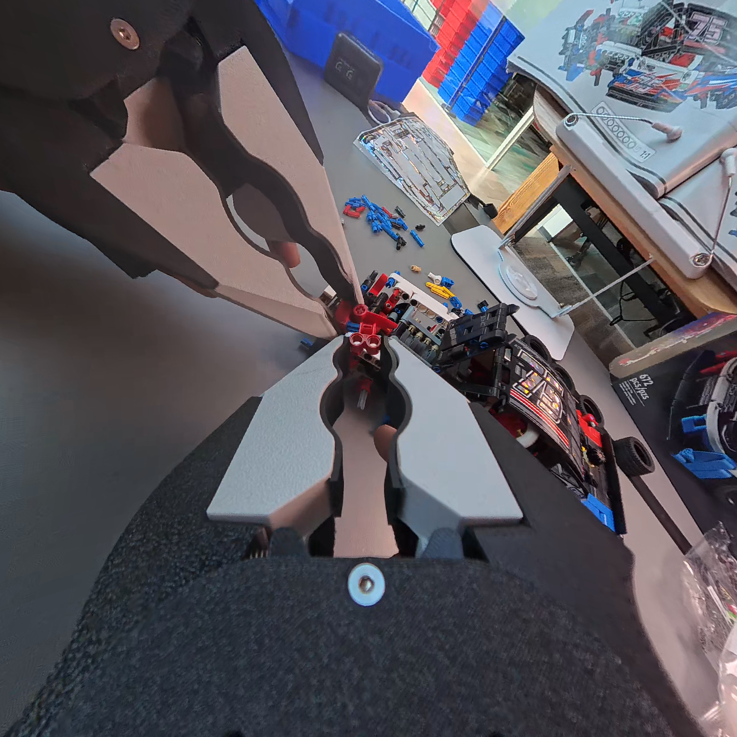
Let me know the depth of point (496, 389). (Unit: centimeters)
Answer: Around 19.2 cm.
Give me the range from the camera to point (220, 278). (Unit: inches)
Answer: Around 4.2 in.
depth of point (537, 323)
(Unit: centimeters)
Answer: Around 43.5 cm.
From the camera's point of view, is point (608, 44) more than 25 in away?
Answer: No.
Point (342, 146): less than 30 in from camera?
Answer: Yes.
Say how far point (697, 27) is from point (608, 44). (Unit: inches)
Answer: Around 2.7 in.
